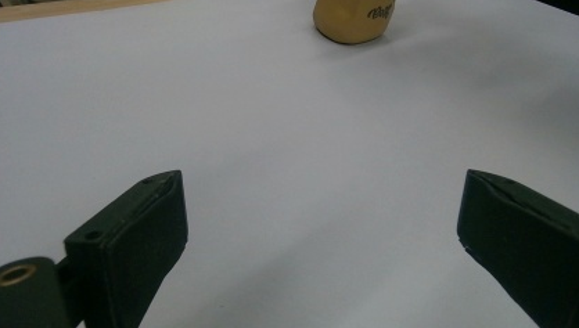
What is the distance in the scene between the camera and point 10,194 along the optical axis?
0.16 m

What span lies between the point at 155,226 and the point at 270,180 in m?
0.11

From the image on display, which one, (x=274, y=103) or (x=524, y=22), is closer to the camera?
(x=274, y=103)

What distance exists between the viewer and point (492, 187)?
0.08 metres

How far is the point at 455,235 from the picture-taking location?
0.17 metres

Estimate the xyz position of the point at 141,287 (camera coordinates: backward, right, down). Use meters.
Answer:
(-0.069, -0.034, 0.028)

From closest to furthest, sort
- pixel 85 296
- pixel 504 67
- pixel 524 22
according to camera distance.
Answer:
pixel 85 296
pixel 504 67
pixel 524 22

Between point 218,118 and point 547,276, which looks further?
point 218,118

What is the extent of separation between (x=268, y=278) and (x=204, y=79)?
175mm

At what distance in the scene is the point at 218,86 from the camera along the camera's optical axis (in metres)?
0.25

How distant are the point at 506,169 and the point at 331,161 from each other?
128 mm

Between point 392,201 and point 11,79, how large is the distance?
11.39 inches

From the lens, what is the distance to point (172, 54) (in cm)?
27.2

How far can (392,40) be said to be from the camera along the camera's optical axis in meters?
0.34

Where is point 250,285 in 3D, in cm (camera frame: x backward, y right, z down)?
(-14.3, -1.9, 5.8)

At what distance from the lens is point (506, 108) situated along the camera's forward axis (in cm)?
26.6

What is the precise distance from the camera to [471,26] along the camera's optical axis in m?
0.39

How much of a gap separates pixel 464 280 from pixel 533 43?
0.37 meters

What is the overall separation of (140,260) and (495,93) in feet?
1.07

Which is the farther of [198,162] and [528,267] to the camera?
[198,162]

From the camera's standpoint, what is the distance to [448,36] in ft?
1.17

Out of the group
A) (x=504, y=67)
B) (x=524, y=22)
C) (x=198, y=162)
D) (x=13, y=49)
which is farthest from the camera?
(x=524, y=22)

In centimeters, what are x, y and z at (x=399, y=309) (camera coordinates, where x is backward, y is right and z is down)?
(-14.2, 5.2, 6.9)
